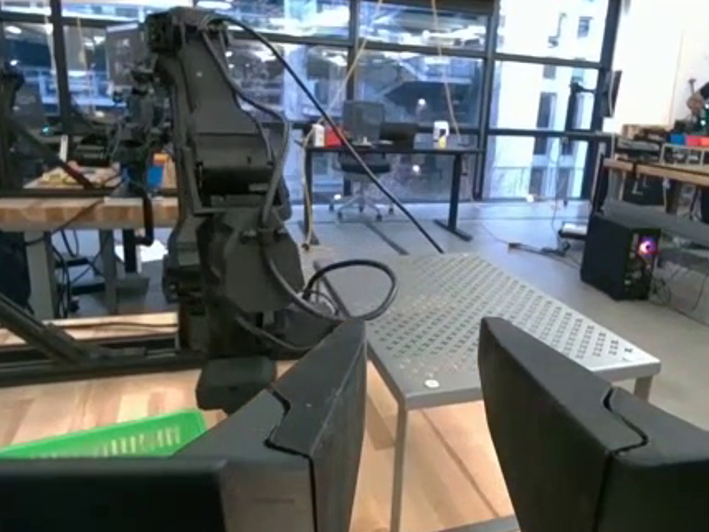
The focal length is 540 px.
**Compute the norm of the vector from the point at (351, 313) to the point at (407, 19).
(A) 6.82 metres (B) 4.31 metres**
(B)

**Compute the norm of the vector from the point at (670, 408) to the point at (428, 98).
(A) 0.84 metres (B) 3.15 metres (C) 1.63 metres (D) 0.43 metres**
(B)

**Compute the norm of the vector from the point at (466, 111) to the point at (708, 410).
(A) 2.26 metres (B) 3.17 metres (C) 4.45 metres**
(B)

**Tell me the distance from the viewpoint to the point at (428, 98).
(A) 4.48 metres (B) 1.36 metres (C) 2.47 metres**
(A)

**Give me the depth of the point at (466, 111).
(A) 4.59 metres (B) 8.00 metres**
(A)

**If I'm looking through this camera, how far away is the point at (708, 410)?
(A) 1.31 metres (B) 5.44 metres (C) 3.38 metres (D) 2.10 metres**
(D)

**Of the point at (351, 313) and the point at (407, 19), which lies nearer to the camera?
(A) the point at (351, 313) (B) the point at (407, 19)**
(A)

